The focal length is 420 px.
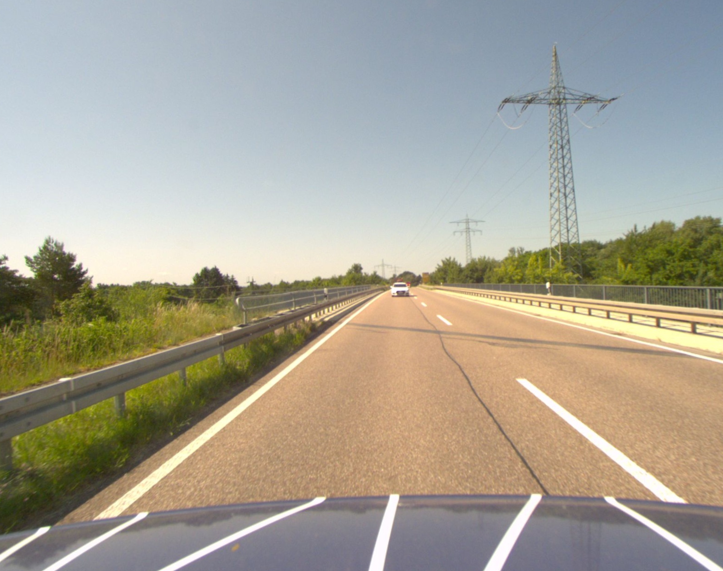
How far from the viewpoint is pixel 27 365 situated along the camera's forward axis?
880 centimetres

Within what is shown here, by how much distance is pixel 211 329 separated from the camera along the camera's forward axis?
46.4 feet

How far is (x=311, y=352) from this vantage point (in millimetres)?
10320

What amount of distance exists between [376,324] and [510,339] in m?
6.28

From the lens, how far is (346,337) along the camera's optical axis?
1281 centimetres

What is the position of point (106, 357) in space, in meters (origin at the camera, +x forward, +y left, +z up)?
(9.98, 5.67, -1.63)

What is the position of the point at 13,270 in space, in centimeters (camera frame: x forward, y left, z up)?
(4458, 3407, 152)

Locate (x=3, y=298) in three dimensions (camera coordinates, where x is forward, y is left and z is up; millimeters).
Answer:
(42430, 33206, -1203)

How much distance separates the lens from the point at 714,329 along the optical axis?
810 cm

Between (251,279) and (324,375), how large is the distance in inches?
2058

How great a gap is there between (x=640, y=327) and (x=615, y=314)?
31.2 inches

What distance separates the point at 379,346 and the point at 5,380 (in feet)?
23.4

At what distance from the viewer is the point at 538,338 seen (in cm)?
1106

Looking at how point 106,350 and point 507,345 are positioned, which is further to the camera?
point 106,350

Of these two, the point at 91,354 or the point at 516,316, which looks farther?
the point at 516,316

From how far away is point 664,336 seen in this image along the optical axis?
9911 millimetres

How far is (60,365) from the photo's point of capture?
8441 mm

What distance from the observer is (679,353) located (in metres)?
8.32

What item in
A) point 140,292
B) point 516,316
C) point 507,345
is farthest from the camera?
point 140,292

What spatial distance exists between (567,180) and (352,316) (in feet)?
161

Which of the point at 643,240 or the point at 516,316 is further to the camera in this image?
the point at 643,240

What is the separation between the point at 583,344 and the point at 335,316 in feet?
37.9

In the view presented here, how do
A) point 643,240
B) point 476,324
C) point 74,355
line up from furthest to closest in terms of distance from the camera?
point 643,240
point 476,324
point 74,355
